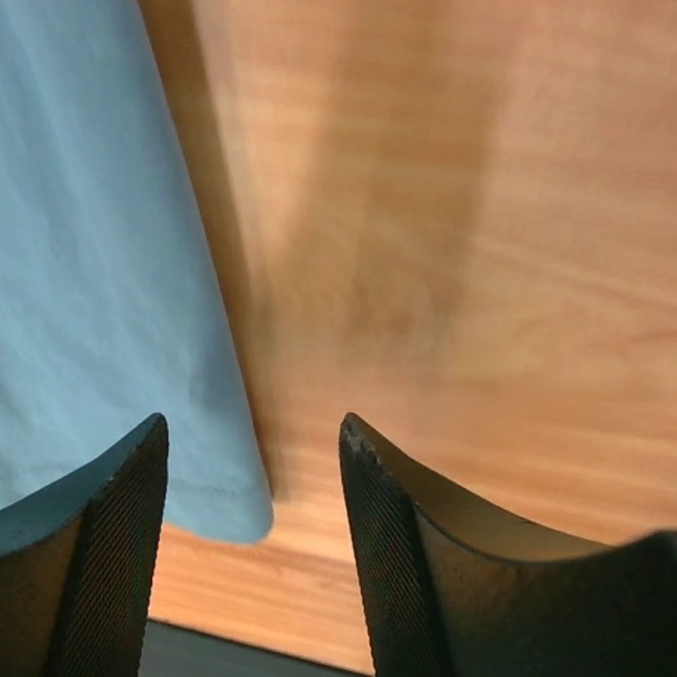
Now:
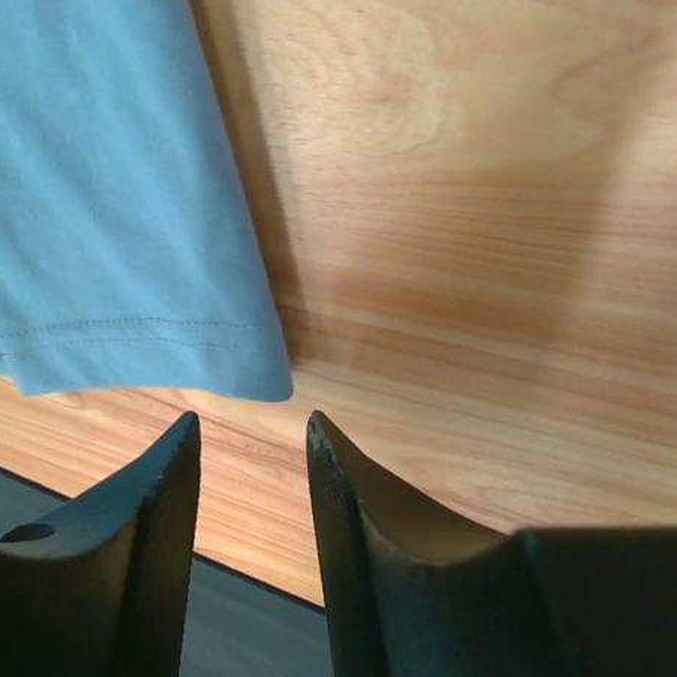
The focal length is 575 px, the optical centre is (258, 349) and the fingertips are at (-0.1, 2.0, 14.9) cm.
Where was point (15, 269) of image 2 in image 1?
[3, 424]
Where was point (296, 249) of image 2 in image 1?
[281, 412]
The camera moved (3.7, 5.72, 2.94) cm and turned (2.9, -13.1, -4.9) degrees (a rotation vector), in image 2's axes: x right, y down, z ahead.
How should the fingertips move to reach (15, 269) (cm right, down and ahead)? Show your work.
In image 1: (3, 424)
Lens distortion: small
With the camera's turn undone = (3, 424) rotated by (-2.9, 13.1, 4.9) degrees = (141, 432)
Parallax in y = 432 - 269 = 163 px
Pixels from centre = 432 - 349 = 83 px
Depth = (focal length · move down - pixels from centre · move ahead) / parallax = (575 · 5.72 - 83 · 2.94) / 163 = (3289 - 244.02) / 163 = 3044.98 / 163 = 18.7 cm
Right of the camera = (x - centre x) · depth / focal length = (15 - 258) · 18.7 / 575 = -7.9 cm
Down from the camera = (y - centre y) · depth / focal length = (269 - 349) · 18.7 / 575 = -2.6 cm
From the fingertips = (right, down, depth) - fingertips = (-7.9, -2.6, 18.7) - (-0.1, 2.0, 14.9) = (-7.8, -4.6, 3.8) cm
Is that point where the fingertips would close? no
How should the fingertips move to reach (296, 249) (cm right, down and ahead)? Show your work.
In image 1: (281, 412)
Lens distortion: small
With the camera's turn undone = (281, 412) rotated by (-2.9, 13.1, 4.9) degrees = (410, 452)
Parallax in y = 452 - 249 = 203 px
Pixels from centre = 452 - 349 = 103 px
Depth = (focal length · move down - pixels from centre · move ahead) / parallax = (575 · 5.72 - 103 · 2.94) / 203 = (3289 - 302.82) / 203 = 2986.18 / 203 = 14.7 cm
Right of the camera = (x - centre x) · depth / focal length = (296 - 258) · 14.7 / 575 = 1.0 cm
Down from the camera = (y - centre y) · depth / focal length = (249 - 349) · 14.7 / 575 = -2.6 cm
From the fingertips = (right, down, depth) - fingertips = (1.0, -2.6, 14.7) - (-0.1, 2.0, 14.9) = (1.1, -4.6, -0.2) cm
Is that point where the fingertips would close? no
